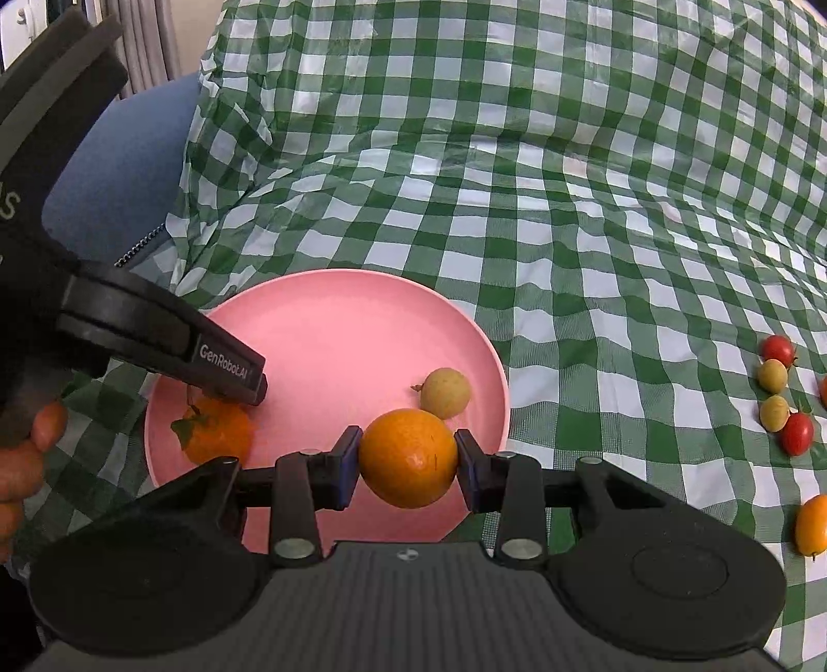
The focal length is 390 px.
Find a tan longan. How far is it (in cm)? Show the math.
Position in the image: (445, 392)
Edge pixels: (427, 375), (461, 412)
Apparent size = √((461 - 427)² + (412 - 375)²) = 50 px
Real size ≈ 2.7 cm
Distance from the camera = focal length · real size / apparent size = 390 · 2.7 / 50 = 21.1 cm
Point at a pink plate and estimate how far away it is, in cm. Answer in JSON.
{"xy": [336, 321], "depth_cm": 25.4}
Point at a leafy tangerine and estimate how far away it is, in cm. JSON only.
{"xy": [220, 431], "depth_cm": 17.1}
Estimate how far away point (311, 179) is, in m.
0.40
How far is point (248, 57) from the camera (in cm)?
37.1
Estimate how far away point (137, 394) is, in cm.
20.4
